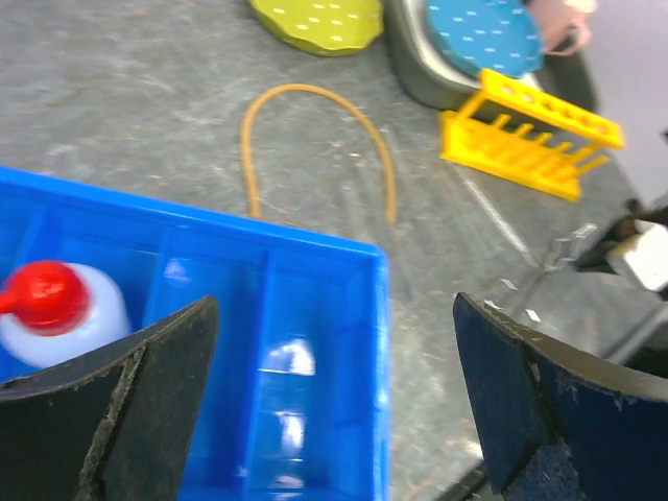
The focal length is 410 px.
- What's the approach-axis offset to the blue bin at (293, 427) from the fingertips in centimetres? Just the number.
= 2.4
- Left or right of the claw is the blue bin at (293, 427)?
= left
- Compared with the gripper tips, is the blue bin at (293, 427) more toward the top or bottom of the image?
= bottom
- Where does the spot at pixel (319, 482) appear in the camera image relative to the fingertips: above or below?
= below
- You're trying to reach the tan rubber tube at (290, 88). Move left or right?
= left
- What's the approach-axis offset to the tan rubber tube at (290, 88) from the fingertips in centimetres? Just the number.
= 37.9
